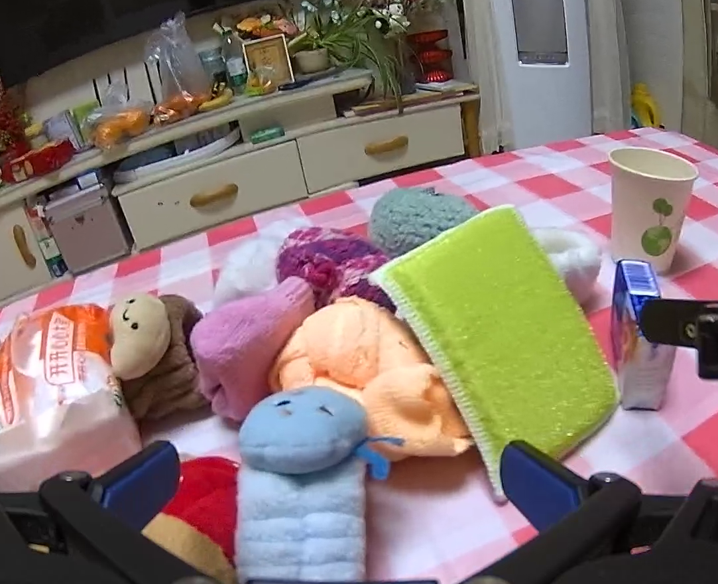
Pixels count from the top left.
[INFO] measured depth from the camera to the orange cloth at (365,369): 21.4 centimetres
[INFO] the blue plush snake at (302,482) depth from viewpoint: 16.1 centimetres
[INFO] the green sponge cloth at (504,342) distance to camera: 21.3 centimetres
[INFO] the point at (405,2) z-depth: 132.8 centimetres
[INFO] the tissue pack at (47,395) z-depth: 20.6 centimetres
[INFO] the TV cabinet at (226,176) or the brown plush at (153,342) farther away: the TV cabinet
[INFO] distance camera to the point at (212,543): 14.8 centimetres
